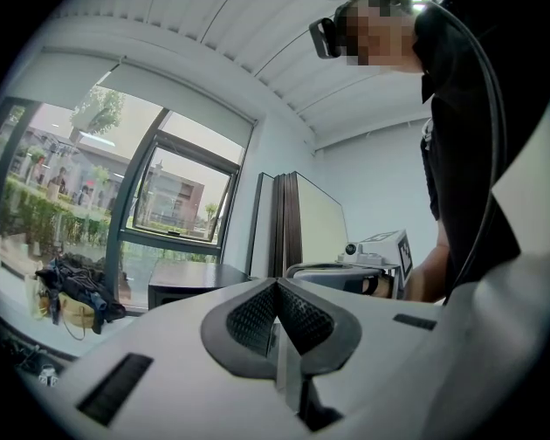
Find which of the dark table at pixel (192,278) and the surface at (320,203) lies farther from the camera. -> the surface at (320,203)
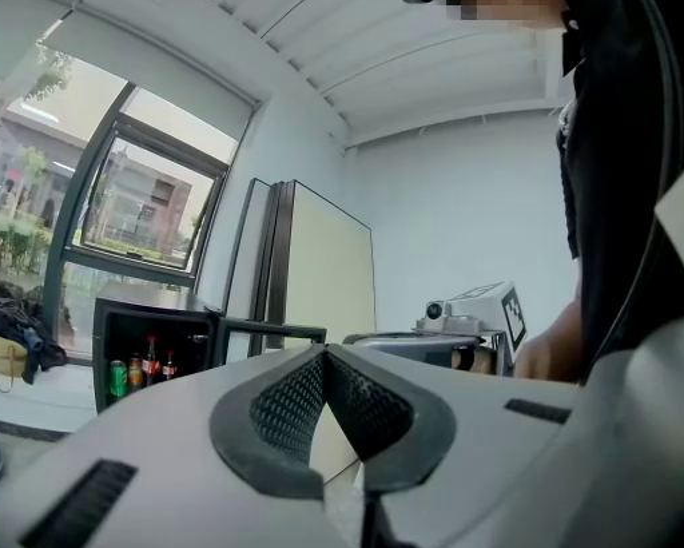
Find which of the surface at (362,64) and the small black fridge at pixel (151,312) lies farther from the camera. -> the surface at (362,64)
